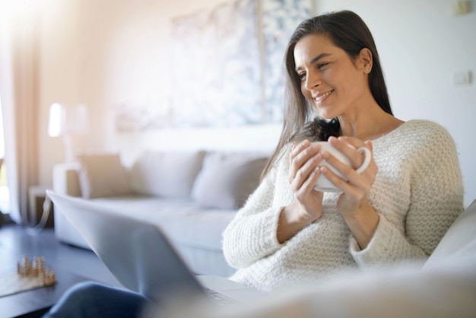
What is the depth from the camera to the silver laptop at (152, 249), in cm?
69.1
